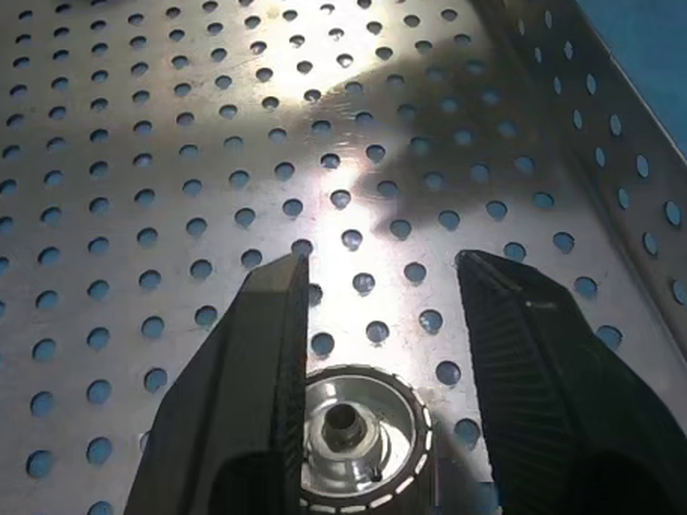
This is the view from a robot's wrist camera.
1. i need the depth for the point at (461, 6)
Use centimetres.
It's 23 centimetres away.
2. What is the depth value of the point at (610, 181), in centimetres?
17 centimetres from the camera.
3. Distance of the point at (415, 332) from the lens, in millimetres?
Roughly 162 millimetres from the viewpoint.
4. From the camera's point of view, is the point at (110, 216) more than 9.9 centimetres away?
yes
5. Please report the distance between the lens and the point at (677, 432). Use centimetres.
7 centimetres from the camera.
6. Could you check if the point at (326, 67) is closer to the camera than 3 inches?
no
